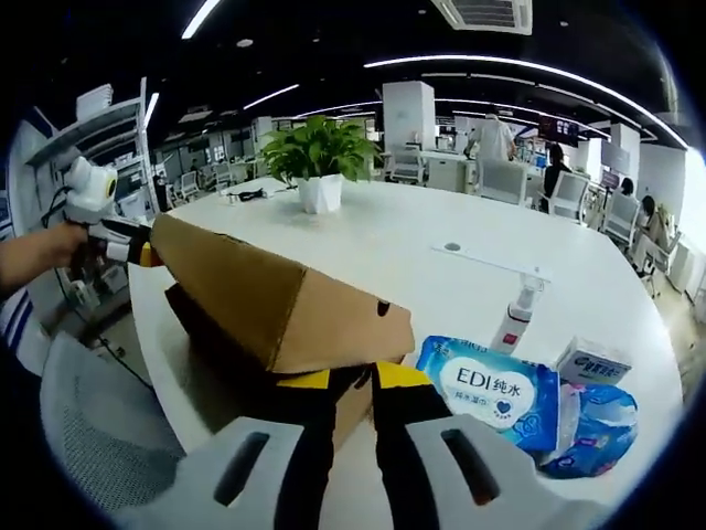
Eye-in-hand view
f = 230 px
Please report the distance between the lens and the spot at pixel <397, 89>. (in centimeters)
470 cm
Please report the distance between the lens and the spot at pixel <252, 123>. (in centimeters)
581 cm
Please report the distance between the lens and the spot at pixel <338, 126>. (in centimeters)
65 cm
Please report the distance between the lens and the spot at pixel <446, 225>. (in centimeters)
63 cm
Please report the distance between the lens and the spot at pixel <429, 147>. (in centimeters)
528 cm
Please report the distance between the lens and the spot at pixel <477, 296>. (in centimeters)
35 cm
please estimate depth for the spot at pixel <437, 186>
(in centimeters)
304 cm
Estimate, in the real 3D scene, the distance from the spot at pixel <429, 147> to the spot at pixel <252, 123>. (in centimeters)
532 cm
